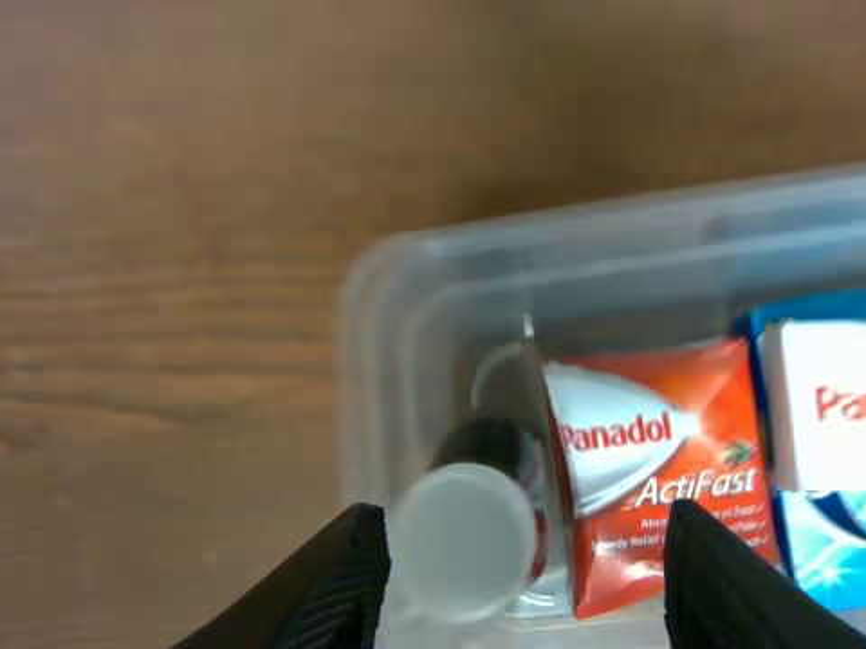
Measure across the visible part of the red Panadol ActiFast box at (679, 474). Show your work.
Actual span ~ 6.3 cm
Edges: (568, 488), (761, 464)
Span in the image = sqrt((761 - 568)**2 + (488 - 464)**2) = 194 px
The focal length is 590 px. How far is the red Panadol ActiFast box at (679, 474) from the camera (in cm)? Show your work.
Depth = focal length * actual span / span in the image = 590 * 6.3 / 194 = 19.2 cm
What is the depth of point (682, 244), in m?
0.242
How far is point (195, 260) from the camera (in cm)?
25.3
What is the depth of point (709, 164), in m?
0.249
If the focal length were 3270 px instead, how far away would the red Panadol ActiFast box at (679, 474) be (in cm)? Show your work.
Depth = focal length * actual span / span in the image = 3270 * 6.3 / 194 = 106.2 cm
